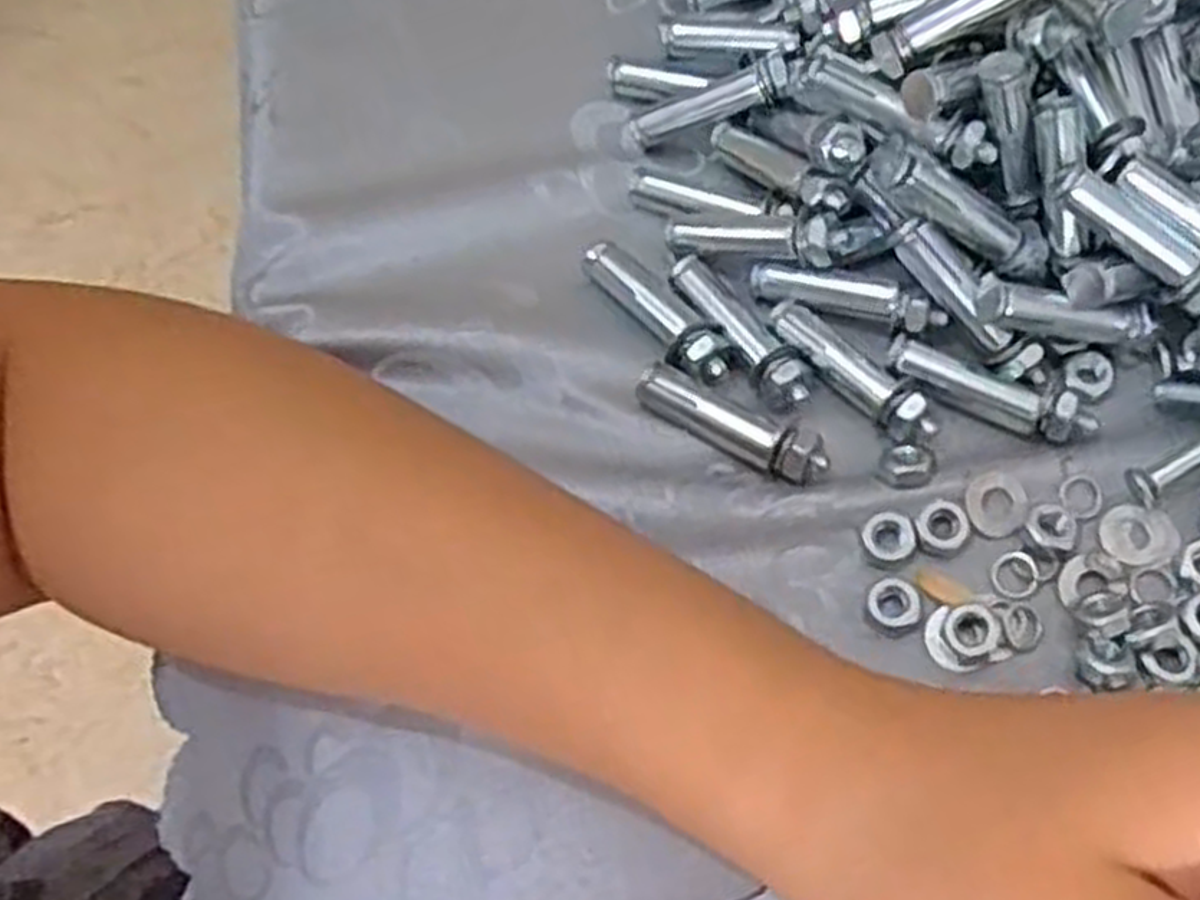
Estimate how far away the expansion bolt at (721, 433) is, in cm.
30.2
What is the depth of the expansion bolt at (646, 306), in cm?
31.9
